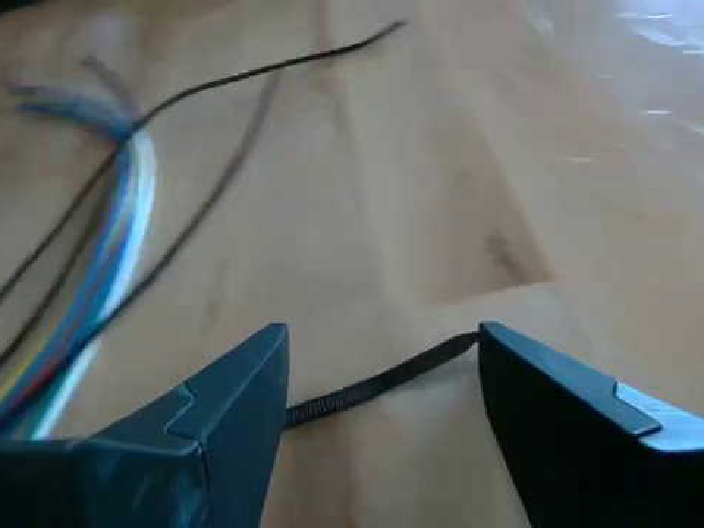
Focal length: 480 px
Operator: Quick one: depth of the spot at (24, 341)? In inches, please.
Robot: Approximately 5.2 inches.
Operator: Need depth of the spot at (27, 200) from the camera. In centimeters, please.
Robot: Approximately 16.9 centimeters.
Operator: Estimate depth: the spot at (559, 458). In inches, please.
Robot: Approximately 2.9 inches.
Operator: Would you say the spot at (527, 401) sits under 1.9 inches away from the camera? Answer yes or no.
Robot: No.
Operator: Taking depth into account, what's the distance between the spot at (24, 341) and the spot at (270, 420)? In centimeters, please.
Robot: Approximately 9.1 centimeters.
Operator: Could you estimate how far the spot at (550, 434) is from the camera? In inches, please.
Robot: Approximately 3.0 inches.
